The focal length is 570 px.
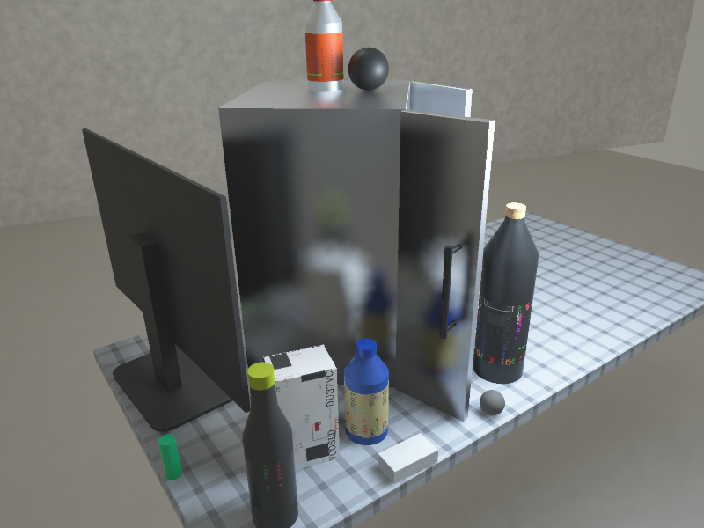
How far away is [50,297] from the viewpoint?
9.383 feet

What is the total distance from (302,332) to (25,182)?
3.44m

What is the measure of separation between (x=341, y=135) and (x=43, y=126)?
344.7cm

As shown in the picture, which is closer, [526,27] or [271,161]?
[271,161]

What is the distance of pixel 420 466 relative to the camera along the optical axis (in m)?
0.81

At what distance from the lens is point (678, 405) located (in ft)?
6.72

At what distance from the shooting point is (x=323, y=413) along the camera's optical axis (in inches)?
31.35

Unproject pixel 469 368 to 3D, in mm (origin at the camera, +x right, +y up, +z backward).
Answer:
(177, -158, -865)

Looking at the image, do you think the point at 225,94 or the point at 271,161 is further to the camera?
the point at 225,94

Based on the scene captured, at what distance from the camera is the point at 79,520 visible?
64.49 inches

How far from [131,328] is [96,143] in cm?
177.1

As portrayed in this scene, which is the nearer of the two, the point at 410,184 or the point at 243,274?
the point at 410,184

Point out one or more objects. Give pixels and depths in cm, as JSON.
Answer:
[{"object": "block", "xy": [407, 458], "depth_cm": 80.8}, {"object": "ball", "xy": [492, 402], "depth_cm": 90.1}]

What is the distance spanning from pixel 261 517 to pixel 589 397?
170.1 centimetres

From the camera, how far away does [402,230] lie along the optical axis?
2.789 ft

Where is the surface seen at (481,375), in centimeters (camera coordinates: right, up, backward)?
(22.9, -19.6, -100.7)

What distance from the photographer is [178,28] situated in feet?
11.95

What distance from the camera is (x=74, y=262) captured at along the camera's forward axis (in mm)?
3224
